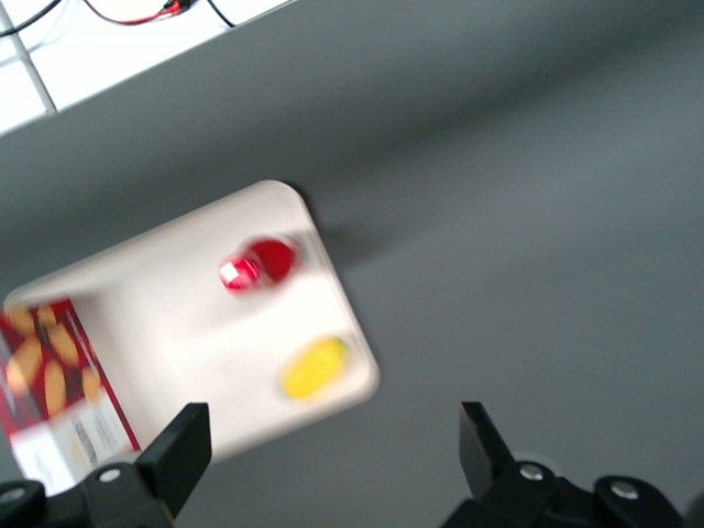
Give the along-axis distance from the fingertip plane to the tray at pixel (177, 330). 32.5 centimetres
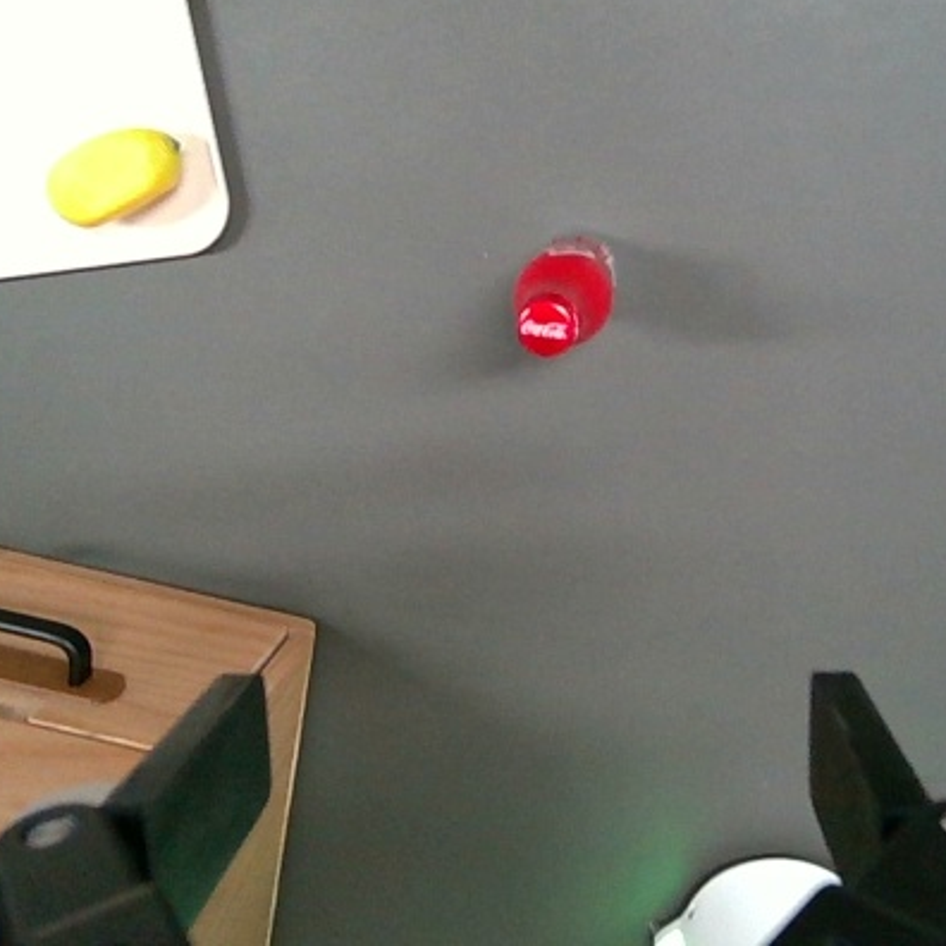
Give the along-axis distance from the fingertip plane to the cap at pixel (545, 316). 28.6 centimetres
